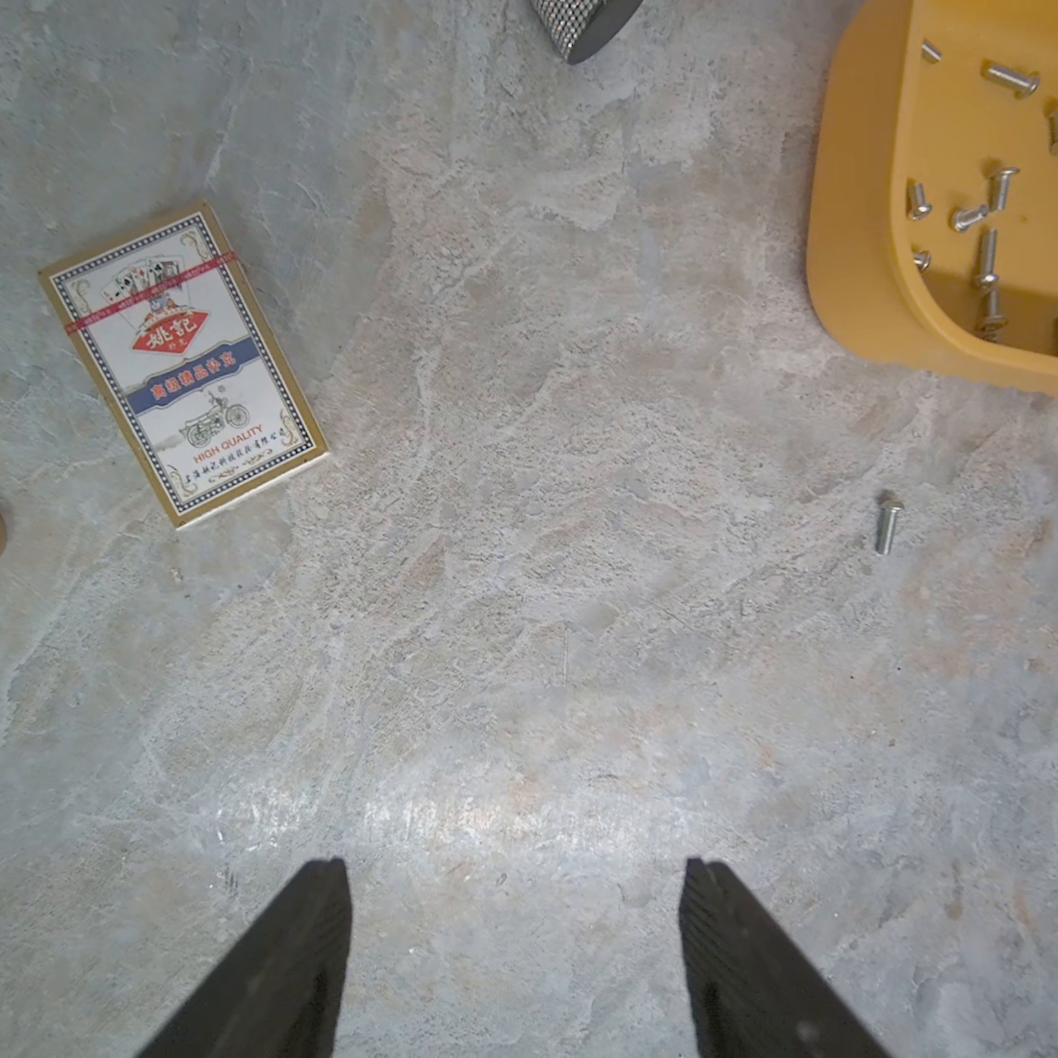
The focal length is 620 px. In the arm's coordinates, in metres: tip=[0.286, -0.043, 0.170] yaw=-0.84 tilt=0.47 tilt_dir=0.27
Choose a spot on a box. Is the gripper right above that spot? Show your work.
Box: pixel (153, 299)
Going straight down, the gripper lands at: (440, 638)
Offset right in the image ≈ -0.093 m
Offset up in the image ≈ 0.113 m
Image right, in the arm's axes = (cos(yaw), sin(yaw)) = (cos(-0.84), sin(-0.84)) = (0.667, -0.745)
Image up, in the arm's axes = (-sin(yaw), cos(yaw)) = (0.745, 0.667)
Move = offset right * image right + offset up * image up = -0.093 * (0.667, -0.745) + 0.113 * (0.745, 0.667) = (0.022, 0.145) m
Goal = tip + move = (0.286, -0.043) + (0.022, 0.145) = (0.308, 0.102) m
Distance to move = sqrt(0.022^2 + 0.145^2) = 0.147 m
Lined up (within 0.02 m)? 0.147 >= 0.02, so no
